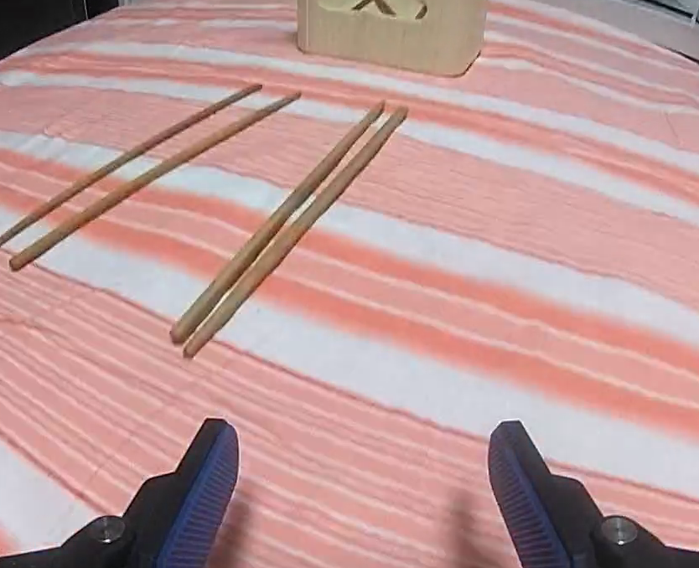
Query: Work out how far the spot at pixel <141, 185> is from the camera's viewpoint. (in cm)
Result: 27.3 centimeters or so.
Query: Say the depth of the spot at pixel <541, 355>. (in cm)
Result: It's about 19.4 centimeters away.
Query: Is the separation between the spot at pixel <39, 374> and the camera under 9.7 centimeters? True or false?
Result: False
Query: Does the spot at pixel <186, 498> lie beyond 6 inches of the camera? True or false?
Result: False
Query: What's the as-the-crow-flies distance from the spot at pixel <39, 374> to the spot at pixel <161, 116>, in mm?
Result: About 231 millimeters, straight-line.
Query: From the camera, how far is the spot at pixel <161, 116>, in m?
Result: 0.344 meters or so.
